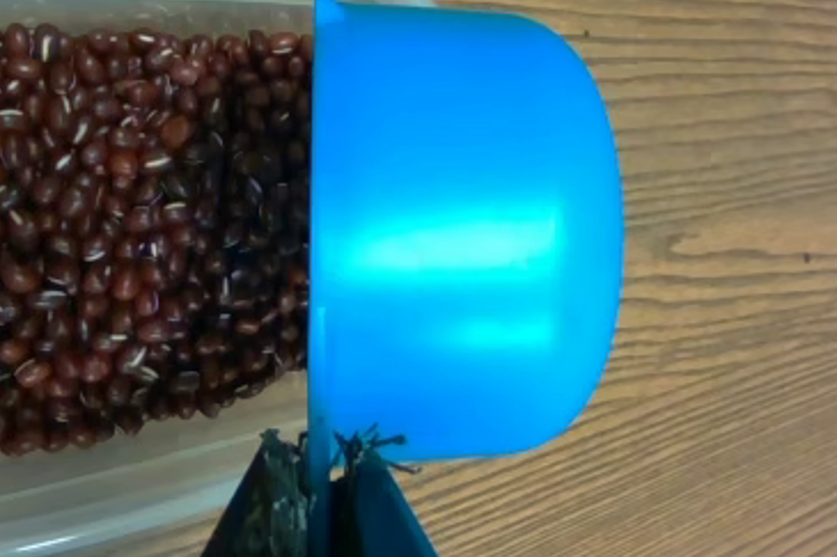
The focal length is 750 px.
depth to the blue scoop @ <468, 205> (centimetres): 9.8
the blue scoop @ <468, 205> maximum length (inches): 2.6
